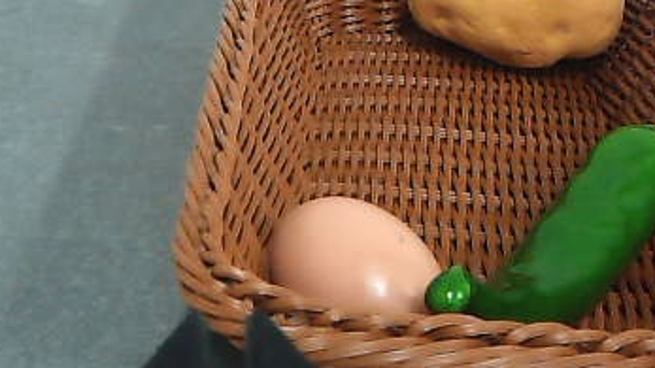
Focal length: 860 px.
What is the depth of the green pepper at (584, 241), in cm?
26.3
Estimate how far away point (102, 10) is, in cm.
47.5
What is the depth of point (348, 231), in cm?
24.7
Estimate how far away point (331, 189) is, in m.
0.325
